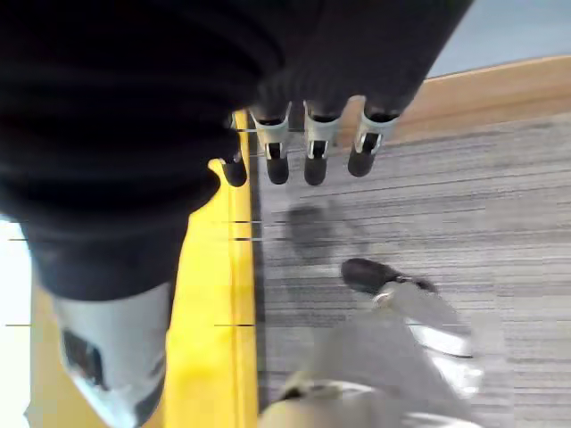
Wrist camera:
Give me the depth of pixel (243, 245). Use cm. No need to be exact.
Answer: 47 cm.
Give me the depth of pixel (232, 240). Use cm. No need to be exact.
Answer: 47 cm.
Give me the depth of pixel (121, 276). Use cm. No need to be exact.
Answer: 6 cm.
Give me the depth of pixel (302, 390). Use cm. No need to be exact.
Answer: 17 cm.
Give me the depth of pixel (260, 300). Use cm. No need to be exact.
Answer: 65 cm.
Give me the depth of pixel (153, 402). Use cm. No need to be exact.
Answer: 9 cm.
